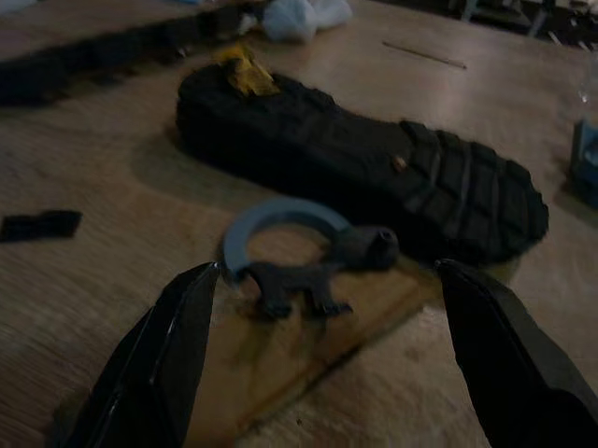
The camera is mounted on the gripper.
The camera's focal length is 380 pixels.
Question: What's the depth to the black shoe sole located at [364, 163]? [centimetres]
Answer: The range from the camera to the black shoe sole located at [364, 163] is 18.5 cm.

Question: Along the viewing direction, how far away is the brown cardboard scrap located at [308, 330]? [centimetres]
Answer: In this image, the depth of the brown cardboard scrap located at [308, 330] is roughly 13.6 cm.

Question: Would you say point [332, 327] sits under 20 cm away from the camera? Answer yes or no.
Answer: yes

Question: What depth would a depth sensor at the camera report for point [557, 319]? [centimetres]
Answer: The distance from the camera to point [557, 319] is 16.4 cm.

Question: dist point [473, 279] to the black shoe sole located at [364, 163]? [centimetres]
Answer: Between point [473, 279] and the black shoe sole located at [364, 163], the distance is 10.5 cm.

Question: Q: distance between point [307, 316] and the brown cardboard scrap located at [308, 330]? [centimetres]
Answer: The Euclidean distance from point [307, 316] to the brown cardboard scrap located at [308, 330] measures 0.6 cm.

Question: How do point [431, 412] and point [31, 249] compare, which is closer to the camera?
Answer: Between point [431, 412] and point [31, 249], the one that comes first in depth is point [431, 412].

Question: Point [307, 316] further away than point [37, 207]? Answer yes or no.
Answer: no

